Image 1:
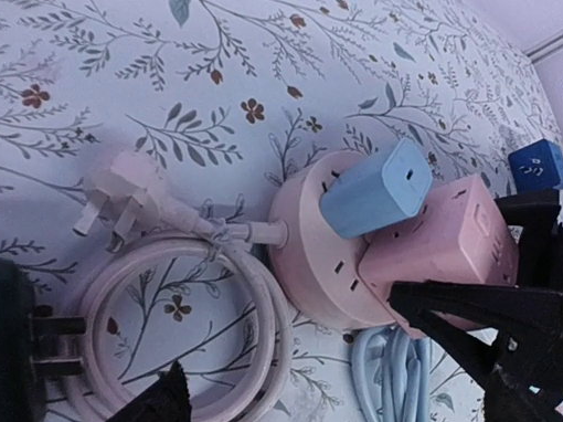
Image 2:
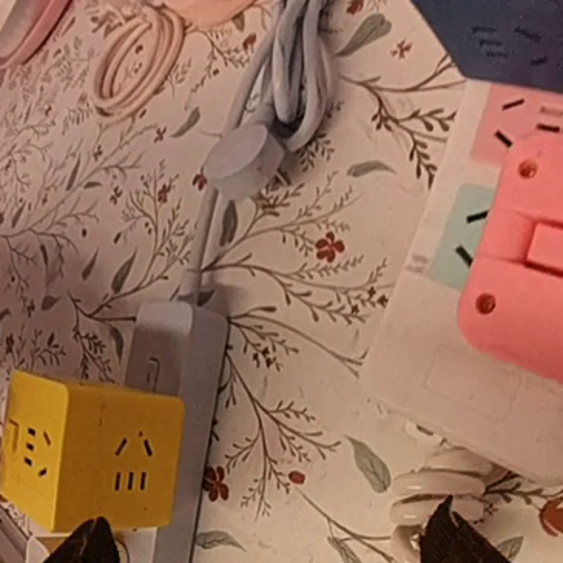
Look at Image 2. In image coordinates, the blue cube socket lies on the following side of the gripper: right.
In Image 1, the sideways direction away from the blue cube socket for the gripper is left.
